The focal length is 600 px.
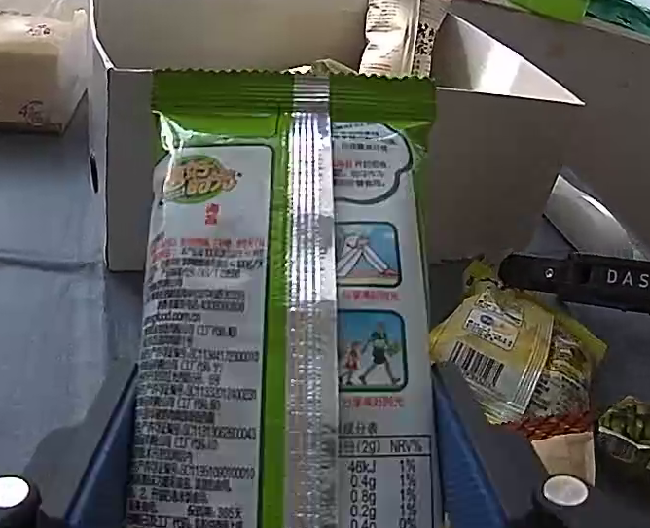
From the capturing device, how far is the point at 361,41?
481mm

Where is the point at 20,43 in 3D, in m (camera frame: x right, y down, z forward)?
(-0.221, -0.159, 0.375)

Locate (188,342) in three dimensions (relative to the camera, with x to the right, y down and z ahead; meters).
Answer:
(-0.024, 0.014, 0.105)

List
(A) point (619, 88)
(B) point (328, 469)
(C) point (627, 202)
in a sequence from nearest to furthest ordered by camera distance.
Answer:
(B) point (328, 469) → (A) point (619, 88) → (C) point (627, 202)

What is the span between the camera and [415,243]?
0.388ft

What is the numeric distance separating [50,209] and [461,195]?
0.849ft

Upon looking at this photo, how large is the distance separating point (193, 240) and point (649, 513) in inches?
10.76

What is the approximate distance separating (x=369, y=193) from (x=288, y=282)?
0.03 meters

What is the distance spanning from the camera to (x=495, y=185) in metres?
0.36

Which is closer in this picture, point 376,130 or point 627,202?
point 376,130

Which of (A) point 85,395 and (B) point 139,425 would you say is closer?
(B) point 139,425

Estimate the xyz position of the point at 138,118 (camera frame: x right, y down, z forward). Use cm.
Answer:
(-8.7, -6.8, 26.6)

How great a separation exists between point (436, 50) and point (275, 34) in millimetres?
136

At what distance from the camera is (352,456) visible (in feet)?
0.32

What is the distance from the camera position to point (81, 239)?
33.6 centimetres

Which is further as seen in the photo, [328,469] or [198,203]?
[198,203]

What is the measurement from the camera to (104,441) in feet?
0.28

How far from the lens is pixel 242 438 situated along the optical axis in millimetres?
97

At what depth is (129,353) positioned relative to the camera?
0.28 meters

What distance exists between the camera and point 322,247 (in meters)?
0.12

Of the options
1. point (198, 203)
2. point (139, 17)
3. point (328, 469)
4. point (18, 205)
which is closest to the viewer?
point (328, 469)

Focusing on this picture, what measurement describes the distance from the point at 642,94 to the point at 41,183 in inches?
28.04

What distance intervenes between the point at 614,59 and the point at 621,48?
1.8cm
